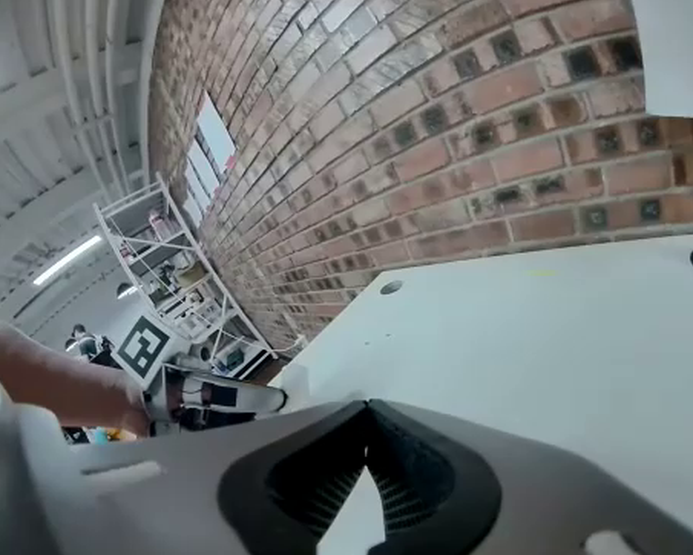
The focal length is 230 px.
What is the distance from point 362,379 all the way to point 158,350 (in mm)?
252

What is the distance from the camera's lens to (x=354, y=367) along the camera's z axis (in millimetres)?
338

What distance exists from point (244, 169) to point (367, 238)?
0.59m

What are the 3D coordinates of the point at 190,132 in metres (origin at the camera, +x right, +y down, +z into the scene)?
(-0.800, -0.738, 0.960)

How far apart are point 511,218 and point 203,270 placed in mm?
2197

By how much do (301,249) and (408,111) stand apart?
61.0 cm

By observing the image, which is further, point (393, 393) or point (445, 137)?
point (445, 137)

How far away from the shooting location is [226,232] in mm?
1298

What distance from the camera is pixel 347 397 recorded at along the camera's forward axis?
11.24 inches

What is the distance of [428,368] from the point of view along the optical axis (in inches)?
10.30

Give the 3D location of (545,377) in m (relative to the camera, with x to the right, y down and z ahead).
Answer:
(0.191, 0.097, 0.164)

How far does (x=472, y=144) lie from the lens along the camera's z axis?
0.34 m

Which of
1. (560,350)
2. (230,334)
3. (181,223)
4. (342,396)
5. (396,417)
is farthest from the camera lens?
(230,334)

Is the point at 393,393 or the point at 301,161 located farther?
the point at 301,161

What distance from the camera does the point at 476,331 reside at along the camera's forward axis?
0.27 metres

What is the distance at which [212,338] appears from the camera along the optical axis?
2.02m

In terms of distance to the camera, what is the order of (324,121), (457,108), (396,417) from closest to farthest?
(396,417) → (457,108) → (324,121)

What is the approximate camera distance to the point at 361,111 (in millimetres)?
434

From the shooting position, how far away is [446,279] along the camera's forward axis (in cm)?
43.2

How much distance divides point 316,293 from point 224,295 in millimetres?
1396

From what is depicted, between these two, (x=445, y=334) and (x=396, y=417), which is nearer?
(x=396, y=417)

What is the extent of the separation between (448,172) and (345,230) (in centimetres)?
33.8

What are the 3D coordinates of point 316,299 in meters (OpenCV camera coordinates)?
(-0.133, 0.098, 1.009)
